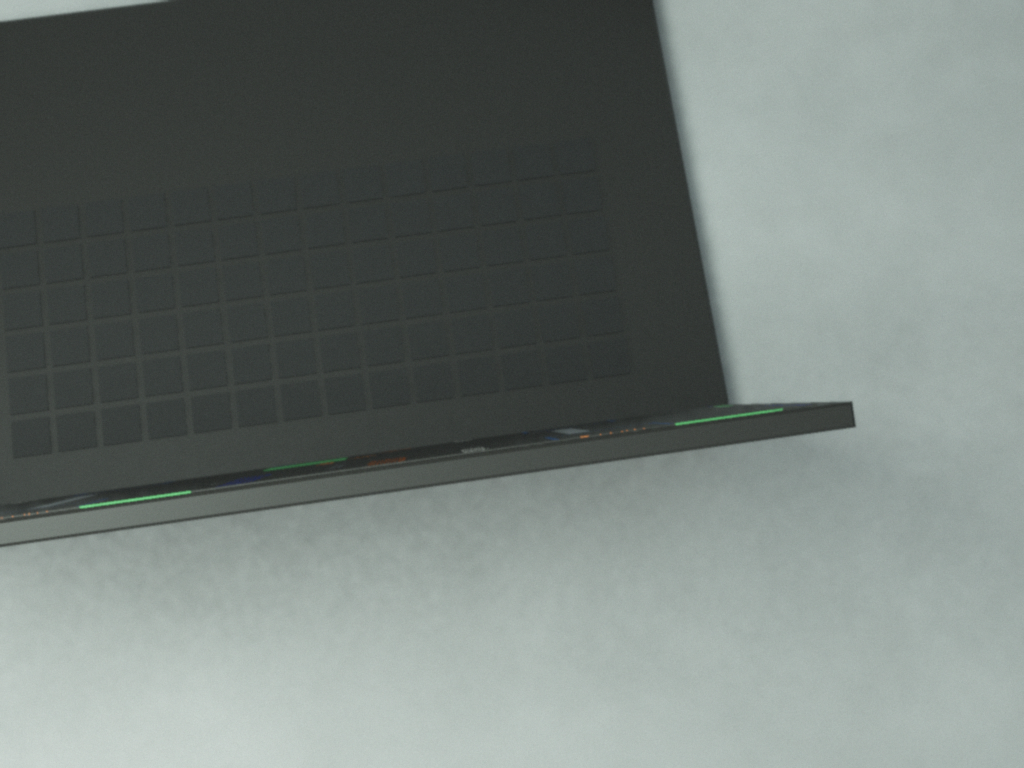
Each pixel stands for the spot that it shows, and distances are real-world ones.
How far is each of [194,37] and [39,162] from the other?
0.090 metres

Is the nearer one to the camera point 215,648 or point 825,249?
point 215,648

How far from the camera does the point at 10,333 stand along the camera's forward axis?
0.724 m

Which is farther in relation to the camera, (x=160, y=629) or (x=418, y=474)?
(x=160, y=629)

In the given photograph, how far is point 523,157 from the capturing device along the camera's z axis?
0.748 metres

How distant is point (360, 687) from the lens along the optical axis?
0.694 meters

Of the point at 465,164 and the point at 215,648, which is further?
the point at 465,164

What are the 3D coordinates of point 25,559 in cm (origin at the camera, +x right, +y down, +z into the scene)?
(-20.4, 7.4, 70.8)

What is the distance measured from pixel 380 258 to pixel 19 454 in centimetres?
17.4

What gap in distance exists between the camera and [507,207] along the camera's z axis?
0.741m

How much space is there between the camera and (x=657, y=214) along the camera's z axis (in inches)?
29.22

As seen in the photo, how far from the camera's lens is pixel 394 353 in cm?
72.2

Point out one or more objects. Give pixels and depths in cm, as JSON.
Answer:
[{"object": "laptop", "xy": [343, 257], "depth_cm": 73.4}]

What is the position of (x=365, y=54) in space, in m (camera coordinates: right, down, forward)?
(-0.066, -0.149, 0.763)

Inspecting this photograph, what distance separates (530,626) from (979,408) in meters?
0.217

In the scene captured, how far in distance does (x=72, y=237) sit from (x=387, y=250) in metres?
0.138

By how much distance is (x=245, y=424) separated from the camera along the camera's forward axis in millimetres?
712

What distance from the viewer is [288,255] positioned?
28.94 inches
